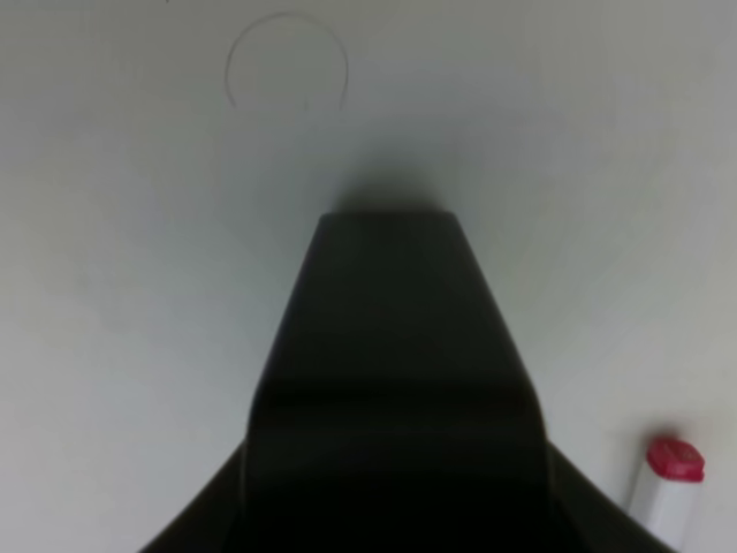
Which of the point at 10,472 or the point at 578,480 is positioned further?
the point at 10,472

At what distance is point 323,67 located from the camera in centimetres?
15.7

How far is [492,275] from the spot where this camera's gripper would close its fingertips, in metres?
0.064

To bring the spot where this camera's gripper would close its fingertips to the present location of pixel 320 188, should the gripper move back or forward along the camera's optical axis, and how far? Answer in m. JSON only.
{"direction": "forward", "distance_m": 0.042}

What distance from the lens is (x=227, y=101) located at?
15.9 centimetres

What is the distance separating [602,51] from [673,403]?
0.092 metres

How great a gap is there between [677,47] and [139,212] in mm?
129

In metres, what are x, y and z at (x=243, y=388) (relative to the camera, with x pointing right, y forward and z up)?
(-0.034, 0.182, -0.028)

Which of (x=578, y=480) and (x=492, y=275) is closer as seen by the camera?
(x=578, y=480)

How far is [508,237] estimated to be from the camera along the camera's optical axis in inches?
6.71

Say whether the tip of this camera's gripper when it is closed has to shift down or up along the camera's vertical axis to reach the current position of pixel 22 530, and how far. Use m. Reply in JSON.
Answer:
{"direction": "down", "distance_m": 0.037}

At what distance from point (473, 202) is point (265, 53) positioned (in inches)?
2.31

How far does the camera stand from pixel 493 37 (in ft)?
0.511

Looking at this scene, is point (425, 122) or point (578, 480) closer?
point (578, 480)

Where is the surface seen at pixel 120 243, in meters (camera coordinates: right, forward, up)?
(-0.061, 0.169, 0.009)

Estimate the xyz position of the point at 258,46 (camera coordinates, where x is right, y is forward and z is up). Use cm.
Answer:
(-2.6, 15.5, 5.2)

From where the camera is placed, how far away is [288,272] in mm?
172

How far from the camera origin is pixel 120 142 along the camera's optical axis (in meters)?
0.161

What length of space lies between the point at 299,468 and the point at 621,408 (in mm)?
127

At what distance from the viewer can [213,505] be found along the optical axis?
0.305 feet

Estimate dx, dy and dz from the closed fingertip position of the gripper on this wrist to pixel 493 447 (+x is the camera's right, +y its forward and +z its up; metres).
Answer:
(0.011, -0.040, 0.010)

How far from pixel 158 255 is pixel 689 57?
0.429 feet

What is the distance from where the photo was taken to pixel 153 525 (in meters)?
0.193

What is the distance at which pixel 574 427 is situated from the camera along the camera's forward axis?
0.187m

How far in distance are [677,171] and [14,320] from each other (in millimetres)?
164
